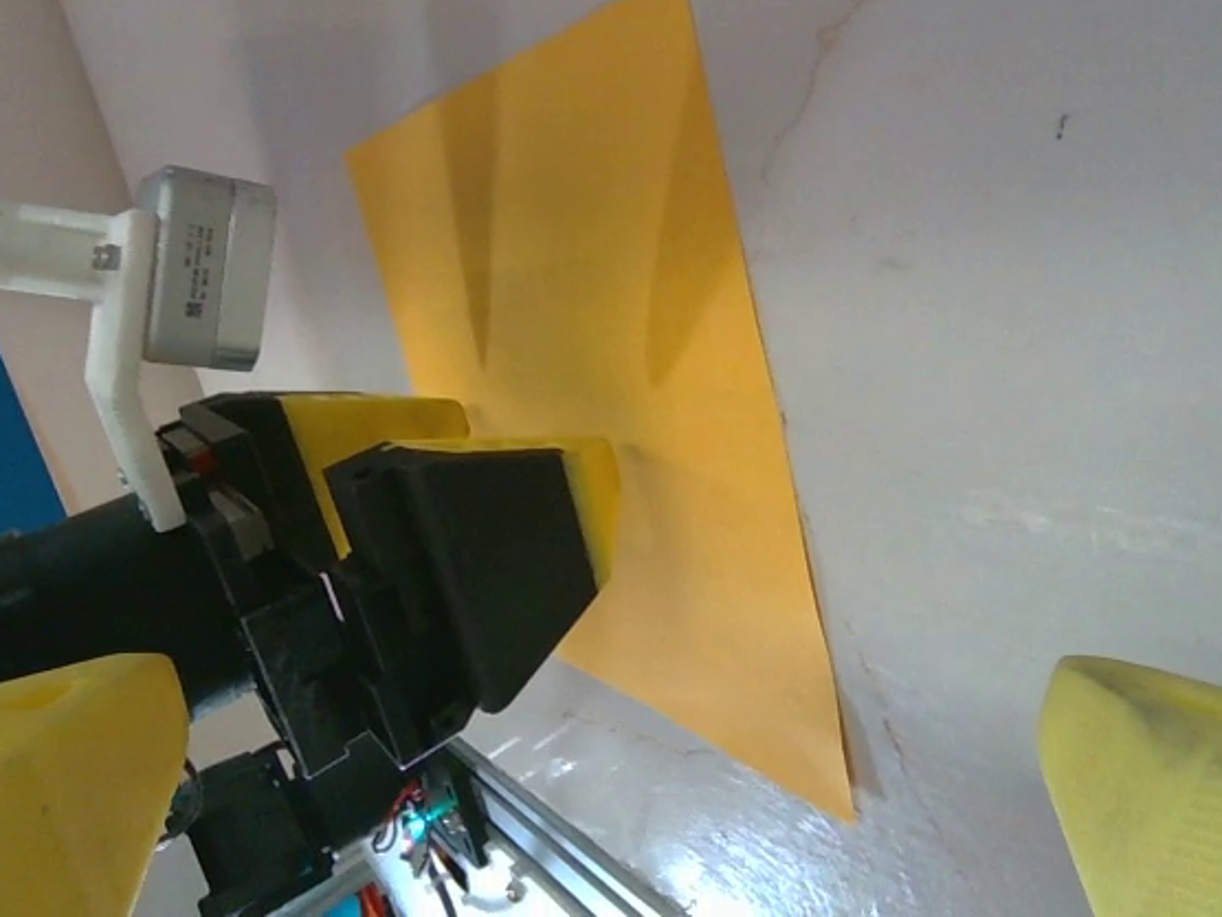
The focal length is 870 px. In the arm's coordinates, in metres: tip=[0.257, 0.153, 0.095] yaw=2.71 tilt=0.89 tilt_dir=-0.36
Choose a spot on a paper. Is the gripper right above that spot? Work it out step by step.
Paper: pixel (627, 390)
Where the gripper would land: (1021, 430)
Offset right in the image ≈ -0.099 m
Offset up in the image ≈ -0.038 m, ignoring height (the point only appears above the landing spot because of the viewpoint)
Image right, in the arm's axes = (cos(yaw), sin(yaw)) = (cos(2.71), sin(2.71)) = (-0.908, 0.418)
Image up, in the arm's axes = (-sin(yaw), cos(yaw)) = (-0.418, -0.908)
Move = offset right · image right + offset up · image up = -0.099 · (-0.908, 0.418) + (-0.038) · (-0.418, -0.908) = (0.106, -0.007) m
Target = tip + move = (0.257, 0.153) + (0.106, -0.007) = (0.363, 0.146) m
Distance to move = √(0.106² + (-0.007)²) = 0.106 m
Lined up (within 0.02 m)? 0.106 ≥ 0.02, so no
